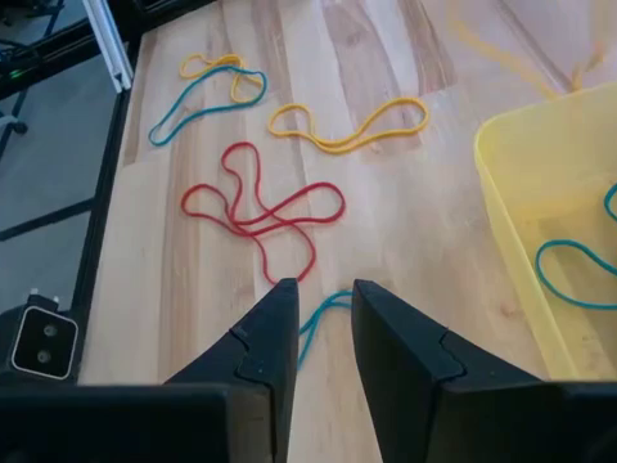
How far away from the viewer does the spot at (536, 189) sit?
~0.243 metres
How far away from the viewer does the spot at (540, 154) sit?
~0.226 metres
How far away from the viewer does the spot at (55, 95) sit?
~2.375 metres
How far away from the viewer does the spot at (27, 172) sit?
~2.041 metres
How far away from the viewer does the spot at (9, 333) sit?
~0.261 metres
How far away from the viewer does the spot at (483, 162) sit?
~0.217 metres
